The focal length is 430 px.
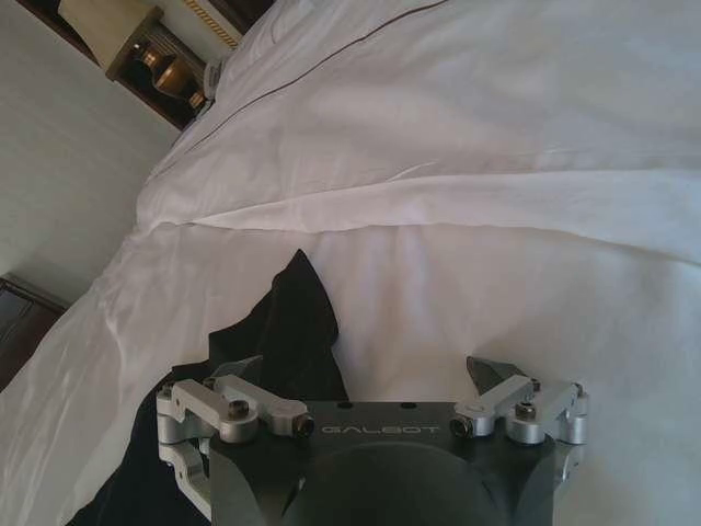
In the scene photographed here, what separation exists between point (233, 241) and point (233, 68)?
1.25 m

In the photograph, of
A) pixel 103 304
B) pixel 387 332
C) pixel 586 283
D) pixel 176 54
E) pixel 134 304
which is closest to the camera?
pixel 586 283

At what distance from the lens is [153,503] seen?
1.066 ft

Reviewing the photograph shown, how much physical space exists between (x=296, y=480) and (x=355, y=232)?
9.76 inches

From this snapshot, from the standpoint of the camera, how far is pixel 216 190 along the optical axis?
24.46 inches

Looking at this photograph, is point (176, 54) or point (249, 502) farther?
point (176, 54)

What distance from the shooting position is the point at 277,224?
1.428 feet

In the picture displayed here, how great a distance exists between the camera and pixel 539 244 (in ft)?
0.70

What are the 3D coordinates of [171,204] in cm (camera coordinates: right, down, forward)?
(-33.5, -11.9, 82.0)

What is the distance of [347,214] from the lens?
1.042 feet

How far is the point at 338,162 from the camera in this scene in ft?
1.09

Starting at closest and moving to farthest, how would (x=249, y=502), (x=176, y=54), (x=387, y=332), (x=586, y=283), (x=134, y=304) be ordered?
(x=249, y=502)
(x=586, y=283)
(x=387, y=332)
(x=134, y=304)
(x=176, y=54)

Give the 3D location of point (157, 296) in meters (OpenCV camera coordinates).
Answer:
(-0.280, 0.045, 0.634)

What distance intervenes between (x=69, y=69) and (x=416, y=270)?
364.4 cm

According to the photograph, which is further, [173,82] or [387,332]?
[173,82]

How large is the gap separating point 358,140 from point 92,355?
2.208 ft

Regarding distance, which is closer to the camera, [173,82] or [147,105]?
[173,82]

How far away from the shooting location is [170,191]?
2.736ft

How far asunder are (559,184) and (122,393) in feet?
1.83

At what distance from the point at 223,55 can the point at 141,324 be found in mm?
1821

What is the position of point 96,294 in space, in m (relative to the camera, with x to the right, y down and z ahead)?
(-0.711, 0.080, 1.215)

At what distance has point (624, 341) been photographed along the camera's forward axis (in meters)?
0.17

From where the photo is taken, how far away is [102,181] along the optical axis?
312.9cm
